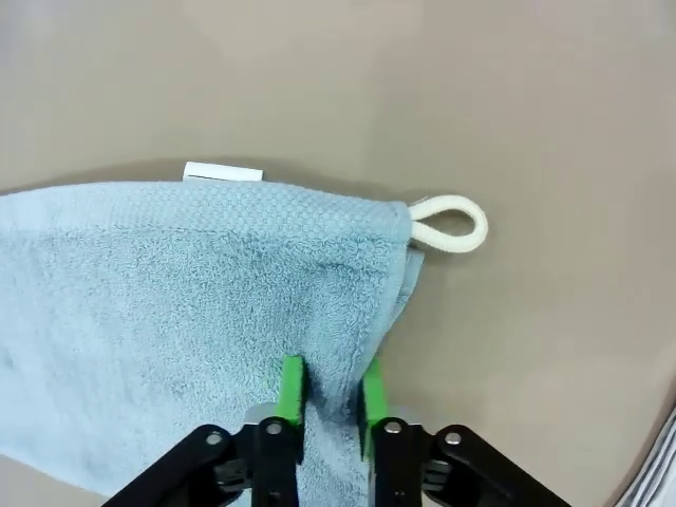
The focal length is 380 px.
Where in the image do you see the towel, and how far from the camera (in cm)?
(191, 297), 13.3 cm

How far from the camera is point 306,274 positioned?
0.419ft

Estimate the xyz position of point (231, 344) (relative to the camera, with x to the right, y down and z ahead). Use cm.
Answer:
(-4.0, 3.1, 13.7)

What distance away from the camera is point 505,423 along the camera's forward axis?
161mm

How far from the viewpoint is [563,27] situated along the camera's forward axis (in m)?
0.112

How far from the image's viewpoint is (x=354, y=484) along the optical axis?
5.67 inches

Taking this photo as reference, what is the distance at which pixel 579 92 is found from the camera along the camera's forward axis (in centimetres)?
11.9

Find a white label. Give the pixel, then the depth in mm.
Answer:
(223,172), 132 mm

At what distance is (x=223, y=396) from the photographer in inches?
5.61

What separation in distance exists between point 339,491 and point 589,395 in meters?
0.132

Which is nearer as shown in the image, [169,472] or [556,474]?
[169,472]

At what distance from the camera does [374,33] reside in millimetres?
118

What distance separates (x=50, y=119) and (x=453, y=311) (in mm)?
195

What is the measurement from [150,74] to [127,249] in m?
0.068

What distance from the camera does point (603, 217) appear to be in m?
0.132

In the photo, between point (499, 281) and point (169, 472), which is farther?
point (499, 281)

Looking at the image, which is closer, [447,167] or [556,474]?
[447,167]

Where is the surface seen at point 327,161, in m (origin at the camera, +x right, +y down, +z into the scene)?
(-0.004, -0.035, 0.131)

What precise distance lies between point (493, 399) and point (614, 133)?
0.128 m
